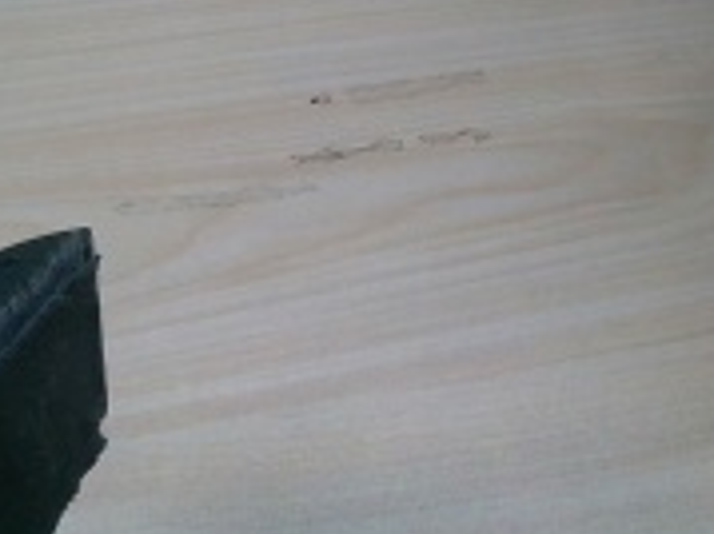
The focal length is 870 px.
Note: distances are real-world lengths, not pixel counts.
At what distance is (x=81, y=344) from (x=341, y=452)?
3.39 inches

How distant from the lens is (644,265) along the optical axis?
203 mm

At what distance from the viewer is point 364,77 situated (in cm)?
25.4

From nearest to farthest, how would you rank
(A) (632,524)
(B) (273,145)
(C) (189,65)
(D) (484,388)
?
1. (A) (632,524)
2. (D) (484,388)
3. (B) (273,145)
4. (C) (189,65)

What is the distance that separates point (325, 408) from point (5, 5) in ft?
0.640

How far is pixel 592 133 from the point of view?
23.4 cm

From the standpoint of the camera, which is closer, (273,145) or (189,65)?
(273,145)

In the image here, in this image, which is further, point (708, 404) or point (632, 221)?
point (632, 221)

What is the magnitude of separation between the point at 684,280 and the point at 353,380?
0.262ft

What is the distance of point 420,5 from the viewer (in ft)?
0.914

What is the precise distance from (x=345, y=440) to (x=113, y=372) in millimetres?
53

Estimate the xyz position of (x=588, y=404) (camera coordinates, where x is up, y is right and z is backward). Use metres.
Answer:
(-0.028, 0.047, -0.179)

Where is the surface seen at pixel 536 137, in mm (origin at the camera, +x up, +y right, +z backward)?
(35, 49, -234)

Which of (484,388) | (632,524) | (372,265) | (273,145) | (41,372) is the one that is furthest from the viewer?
(273,145)

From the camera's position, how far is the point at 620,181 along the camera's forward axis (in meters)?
0.221

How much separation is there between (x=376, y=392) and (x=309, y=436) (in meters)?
0.017

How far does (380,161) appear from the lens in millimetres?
230

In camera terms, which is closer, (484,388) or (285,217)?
(484,388)

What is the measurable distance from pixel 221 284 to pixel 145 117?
0.069 meters

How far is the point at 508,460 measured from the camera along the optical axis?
17.1cm

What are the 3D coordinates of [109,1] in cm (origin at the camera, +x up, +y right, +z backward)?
(9.0, -8.4, -28.8)

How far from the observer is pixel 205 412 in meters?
0.181

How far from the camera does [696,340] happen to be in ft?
0.617
